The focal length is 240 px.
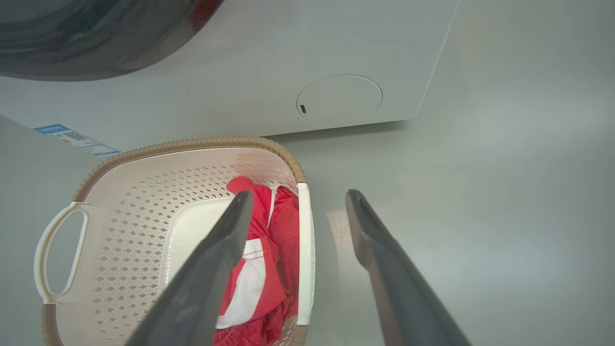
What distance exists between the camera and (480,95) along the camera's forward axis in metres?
0.361

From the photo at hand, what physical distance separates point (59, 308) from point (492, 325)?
18.85 inches

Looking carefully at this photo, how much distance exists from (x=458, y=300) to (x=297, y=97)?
1.020 ft

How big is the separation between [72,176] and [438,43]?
72.4cm

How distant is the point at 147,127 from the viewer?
0.342m

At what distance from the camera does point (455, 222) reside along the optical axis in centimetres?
30.9

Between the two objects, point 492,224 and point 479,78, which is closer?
point 492,224

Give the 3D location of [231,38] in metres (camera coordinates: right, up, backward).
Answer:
(-0.069, 0.138, -0.213)

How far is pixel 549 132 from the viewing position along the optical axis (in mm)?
318

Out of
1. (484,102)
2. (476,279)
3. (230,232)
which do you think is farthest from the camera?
(484,102)

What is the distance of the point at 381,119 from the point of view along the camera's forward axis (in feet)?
1.075

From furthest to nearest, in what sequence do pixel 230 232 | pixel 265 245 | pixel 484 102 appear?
pixel 484 102, pixel 265 245, pixel 230 232

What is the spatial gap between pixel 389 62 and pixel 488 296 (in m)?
0.289

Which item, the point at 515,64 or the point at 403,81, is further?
the point at 515,64

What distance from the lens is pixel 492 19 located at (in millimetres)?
401

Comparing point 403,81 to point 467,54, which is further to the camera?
point 467,54

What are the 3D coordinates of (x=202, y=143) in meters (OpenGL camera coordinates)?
(-0.113, 0.051, -0.254)

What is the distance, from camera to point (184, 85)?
0.871 ft

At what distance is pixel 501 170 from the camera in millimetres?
317

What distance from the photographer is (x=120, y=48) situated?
0.601 ft

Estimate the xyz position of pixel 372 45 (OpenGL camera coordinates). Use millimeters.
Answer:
(61, 137, -221)

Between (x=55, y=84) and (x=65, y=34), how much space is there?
0.460ft

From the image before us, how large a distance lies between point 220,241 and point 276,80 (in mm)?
228
